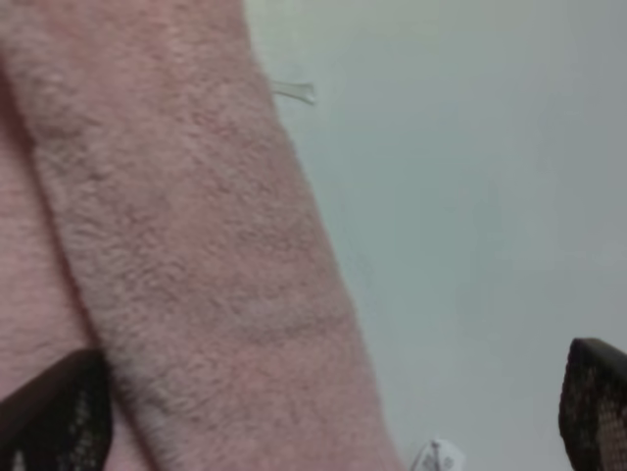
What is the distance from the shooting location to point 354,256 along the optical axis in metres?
0.175

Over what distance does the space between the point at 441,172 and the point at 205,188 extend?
10.0 cm

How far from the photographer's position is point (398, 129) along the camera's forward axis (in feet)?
0.617

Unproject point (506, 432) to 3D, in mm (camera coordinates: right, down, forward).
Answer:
(61, 63, 195)

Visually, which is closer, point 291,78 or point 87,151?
point 87,151

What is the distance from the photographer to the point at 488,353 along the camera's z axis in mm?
195

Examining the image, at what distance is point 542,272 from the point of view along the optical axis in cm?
21.1

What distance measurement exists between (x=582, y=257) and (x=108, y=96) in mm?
181

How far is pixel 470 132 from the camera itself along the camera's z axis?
20.2 cm

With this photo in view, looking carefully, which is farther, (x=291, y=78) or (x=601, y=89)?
(x=601, y=89)

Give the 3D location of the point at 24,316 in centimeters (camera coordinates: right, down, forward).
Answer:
(-5.6, 1.5, 11.6)

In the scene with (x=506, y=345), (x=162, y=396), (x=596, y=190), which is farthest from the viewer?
(x=596, y=190)

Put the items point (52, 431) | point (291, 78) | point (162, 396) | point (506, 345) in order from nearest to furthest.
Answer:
point (52, 431) → point (162, 396) → point (291, 78) → point (506, 345)

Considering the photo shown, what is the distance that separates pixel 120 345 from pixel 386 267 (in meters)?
0.091

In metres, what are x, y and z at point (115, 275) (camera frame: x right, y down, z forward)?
(-0.036, 0.007, 0.109)

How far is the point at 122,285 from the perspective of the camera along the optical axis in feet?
0.358

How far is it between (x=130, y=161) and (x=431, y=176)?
0.362 feet

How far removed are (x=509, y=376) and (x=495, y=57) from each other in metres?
0.110

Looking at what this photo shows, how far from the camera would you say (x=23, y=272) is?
0.117 metres

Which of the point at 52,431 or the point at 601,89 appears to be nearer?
the point at 52,431

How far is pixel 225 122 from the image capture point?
119 mm

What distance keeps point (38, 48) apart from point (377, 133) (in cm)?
10.6

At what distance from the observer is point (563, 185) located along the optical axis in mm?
222
